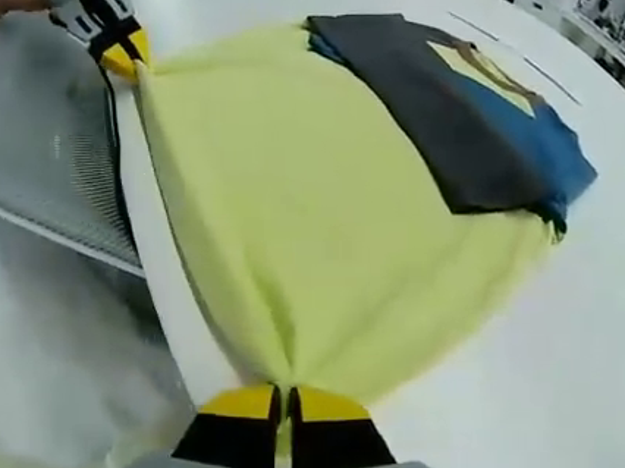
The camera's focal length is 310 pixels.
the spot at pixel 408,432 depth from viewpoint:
11.6 centimetres.
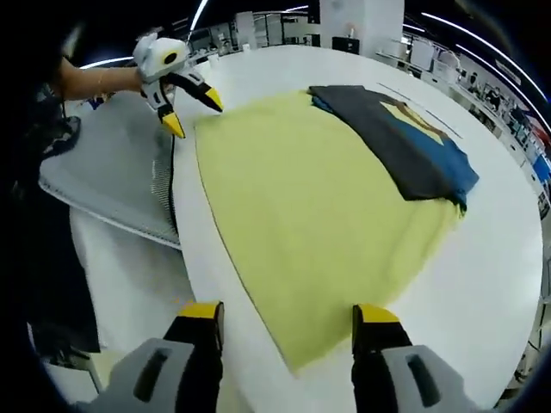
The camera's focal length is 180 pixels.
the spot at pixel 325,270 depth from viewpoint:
13.0 centimetres.
